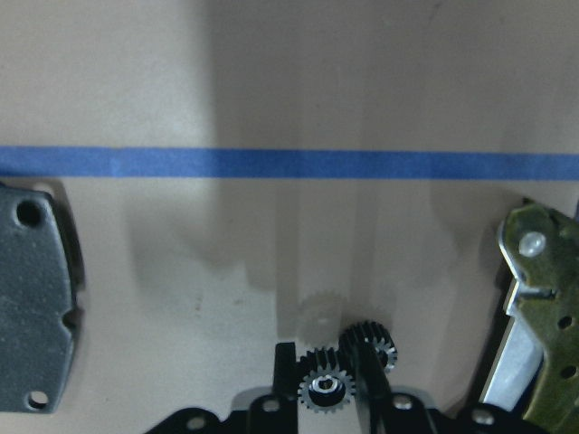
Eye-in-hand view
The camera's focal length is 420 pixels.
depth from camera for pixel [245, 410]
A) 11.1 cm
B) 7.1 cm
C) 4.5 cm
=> A
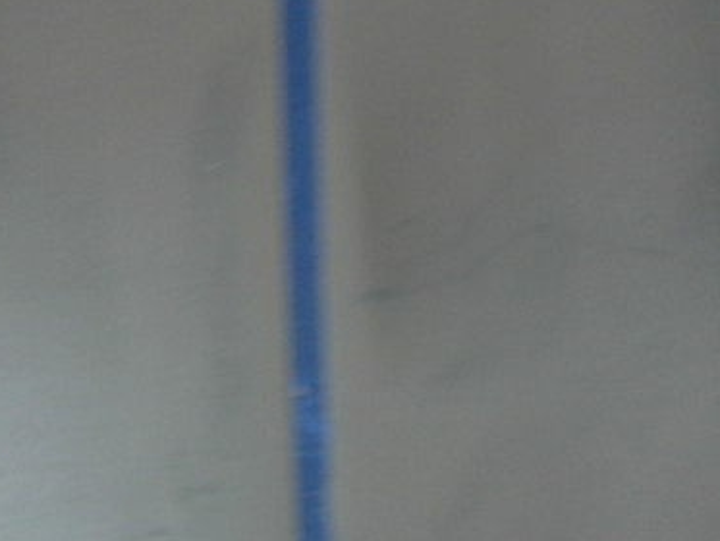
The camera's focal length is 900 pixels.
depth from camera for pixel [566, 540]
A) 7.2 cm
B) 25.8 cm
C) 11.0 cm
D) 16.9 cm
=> B
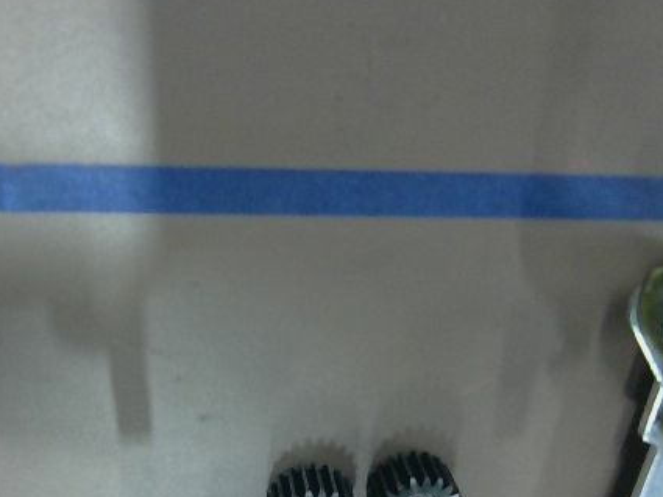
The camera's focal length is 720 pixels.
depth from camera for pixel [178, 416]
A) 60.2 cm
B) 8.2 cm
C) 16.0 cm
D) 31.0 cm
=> C
